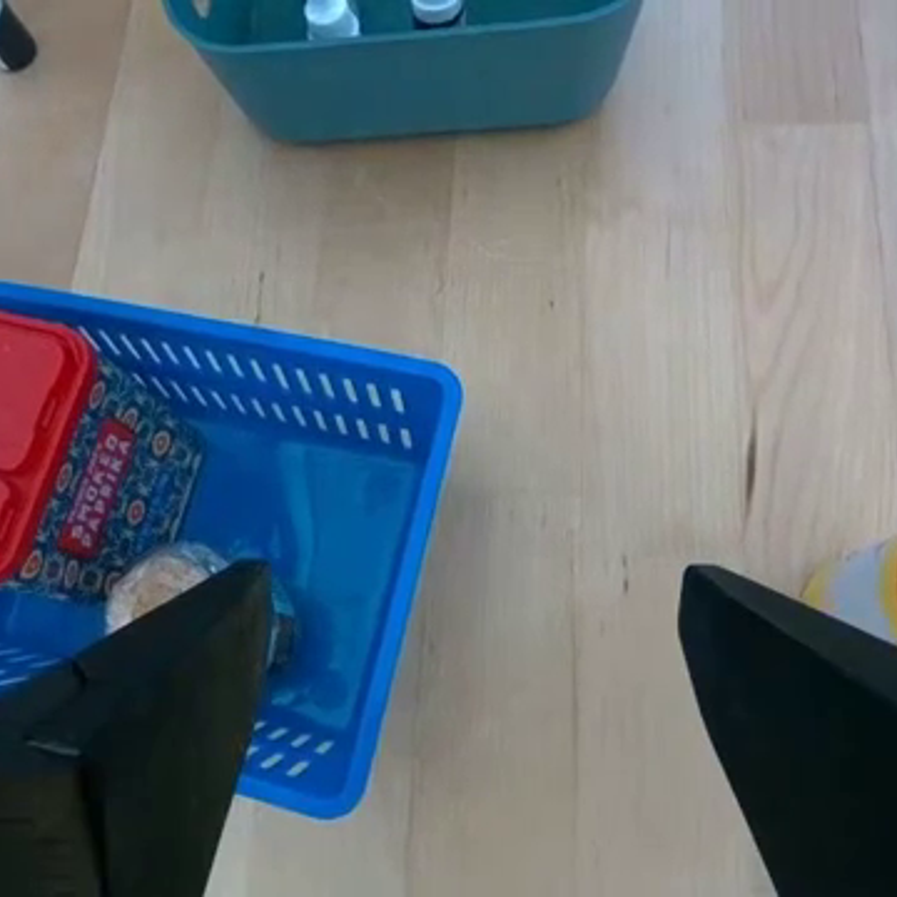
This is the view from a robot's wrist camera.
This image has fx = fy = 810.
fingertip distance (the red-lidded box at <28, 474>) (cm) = 12.8
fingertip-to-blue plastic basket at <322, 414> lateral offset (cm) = left: 3.4
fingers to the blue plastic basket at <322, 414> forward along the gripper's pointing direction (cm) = 13.9
